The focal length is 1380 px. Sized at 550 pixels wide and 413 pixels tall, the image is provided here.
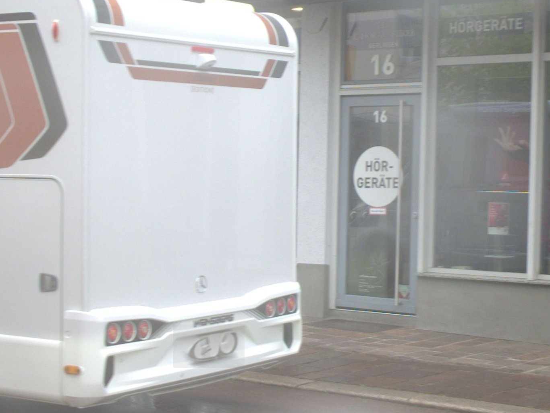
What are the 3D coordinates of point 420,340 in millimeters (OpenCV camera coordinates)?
(1342, 1220, 12681)

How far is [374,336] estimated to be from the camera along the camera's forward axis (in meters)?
13.0

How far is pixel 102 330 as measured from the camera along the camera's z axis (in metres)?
7.46

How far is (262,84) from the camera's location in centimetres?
835

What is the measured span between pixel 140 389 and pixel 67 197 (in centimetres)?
112

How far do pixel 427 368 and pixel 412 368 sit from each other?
15 cm

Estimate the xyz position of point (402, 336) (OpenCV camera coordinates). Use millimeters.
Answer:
(1203, 1216, 13030)

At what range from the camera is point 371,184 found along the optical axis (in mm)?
13860

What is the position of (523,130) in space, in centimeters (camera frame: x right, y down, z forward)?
(235, -71, 1309)

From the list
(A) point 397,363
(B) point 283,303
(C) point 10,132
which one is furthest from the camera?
(A) point 397,363

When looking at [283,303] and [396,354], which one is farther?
[396,354]

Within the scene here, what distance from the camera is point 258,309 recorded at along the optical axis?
8.31 metres

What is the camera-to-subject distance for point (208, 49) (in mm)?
7882

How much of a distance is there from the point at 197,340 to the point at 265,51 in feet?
5.98

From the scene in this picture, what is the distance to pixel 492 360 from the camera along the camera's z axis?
11793 millimetres

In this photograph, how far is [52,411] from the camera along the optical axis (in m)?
7.48

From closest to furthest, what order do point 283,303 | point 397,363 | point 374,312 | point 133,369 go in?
point 133,369 < point 283,303 < point 397,363 < point 374,312

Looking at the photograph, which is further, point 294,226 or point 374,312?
point 374,312

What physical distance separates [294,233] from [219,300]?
917mm

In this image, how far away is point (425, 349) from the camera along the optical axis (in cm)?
1225

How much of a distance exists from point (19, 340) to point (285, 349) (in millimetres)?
1737

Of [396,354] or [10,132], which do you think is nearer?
[10,132]

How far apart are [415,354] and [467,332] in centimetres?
123
